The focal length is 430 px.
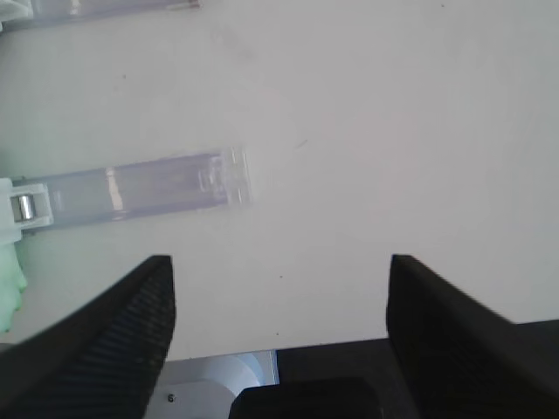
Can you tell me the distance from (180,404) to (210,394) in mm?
38

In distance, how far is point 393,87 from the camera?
265 millimetres

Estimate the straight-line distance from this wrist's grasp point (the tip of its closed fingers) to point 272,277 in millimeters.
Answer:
156

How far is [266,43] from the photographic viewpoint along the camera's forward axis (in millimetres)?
263

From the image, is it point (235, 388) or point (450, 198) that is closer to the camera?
point (450, 198)

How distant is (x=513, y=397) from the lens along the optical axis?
0.061 meters

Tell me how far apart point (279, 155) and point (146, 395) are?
7.27 inches

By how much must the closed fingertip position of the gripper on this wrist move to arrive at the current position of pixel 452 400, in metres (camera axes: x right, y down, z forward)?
(0.033, 0.014, -0.040)

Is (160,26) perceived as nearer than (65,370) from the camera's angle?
No

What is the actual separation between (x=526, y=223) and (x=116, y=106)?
26.8cm

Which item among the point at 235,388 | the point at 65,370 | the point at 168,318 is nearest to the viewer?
the point at 65,370

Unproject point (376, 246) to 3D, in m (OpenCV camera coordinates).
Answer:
(0.060, 0.033, 0.273)

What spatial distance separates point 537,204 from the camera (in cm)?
27.0

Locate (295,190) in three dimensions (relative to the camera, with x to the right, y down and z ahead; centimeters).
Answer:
(0.9, -0.3, 27.1)

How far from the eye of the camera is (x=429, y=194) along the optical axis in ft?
0.887

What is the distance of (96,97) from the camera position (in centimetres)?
26.7

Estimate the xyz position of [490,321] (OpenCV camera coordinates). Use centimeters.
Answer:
(4.0, 2.4, 8.3)

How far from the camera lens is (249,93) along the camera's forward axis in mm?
266

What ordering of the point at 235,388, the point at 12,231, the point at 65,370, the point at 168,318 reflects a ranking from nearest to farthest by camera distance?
the point at 65,370 < the point at 168,318 < the point at 12,231 < the point at 235,388

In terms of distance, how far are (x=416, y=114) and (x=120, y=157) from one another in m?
0.187

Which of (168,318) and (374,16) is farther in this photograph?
(374,16)

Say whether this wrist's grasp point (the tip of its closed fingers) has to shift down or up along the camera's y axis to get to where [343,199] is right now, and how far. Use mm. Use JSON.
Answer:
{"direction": "up", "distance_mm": 23}

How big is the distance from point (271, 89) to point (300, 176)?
57mm

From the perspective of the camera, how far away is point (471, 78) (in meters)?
0.264

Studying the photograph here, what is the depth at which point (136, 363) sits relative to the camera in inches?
3.74

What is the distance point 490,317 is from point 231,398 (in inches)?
19.92

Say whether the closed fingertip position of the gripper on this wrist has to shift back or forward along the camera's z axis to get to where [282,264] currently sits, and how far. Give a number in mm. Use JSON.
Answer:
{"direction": "forward", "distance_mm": 153}
